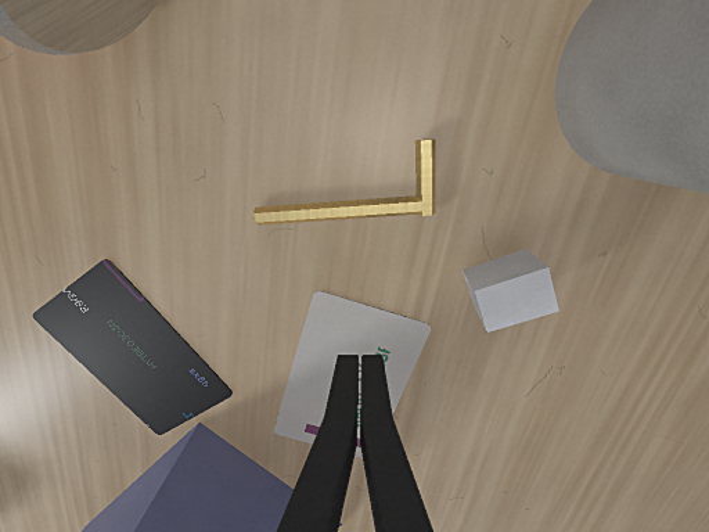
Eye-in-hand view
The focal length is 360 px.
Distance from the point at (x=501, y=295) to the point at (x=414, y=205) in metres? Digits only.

0.045

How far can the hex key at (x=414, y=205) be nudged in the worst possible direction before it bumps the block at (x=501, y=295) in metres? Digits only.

0.028

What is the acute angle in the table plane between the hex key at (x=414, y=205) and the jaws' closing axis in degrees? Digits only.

4

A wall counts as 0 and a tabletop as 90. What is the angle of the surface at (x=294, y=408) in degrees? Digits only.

90

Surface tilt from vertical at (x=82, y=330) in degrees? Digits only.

90

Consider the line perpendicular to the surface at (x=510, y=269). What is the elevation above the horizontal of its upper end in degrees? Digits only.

0

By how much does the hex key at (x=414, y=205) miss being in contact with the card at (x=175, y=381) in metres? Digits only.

0.066

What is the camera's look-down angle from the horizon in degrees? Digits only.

68

